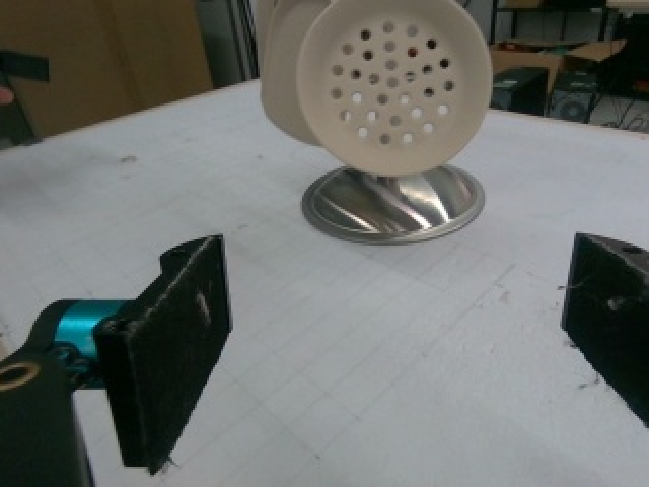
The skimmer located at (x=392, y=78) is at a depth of 9.8 inches.
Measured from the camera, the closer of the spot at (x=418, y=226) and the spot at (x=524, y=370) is the spot at (x=524, y=370).
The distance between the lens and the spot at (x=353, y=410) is 7.7 inches.
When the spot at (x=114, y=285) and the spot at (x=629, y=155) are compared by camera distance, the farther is the spot at (x=629, y=155).
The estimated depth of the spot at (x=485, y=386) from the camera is 7.8 inches.
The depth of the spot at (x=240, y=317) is 10.2 inches.
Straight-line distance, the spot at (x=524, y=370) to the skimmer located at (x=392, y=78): 6.7 inches.
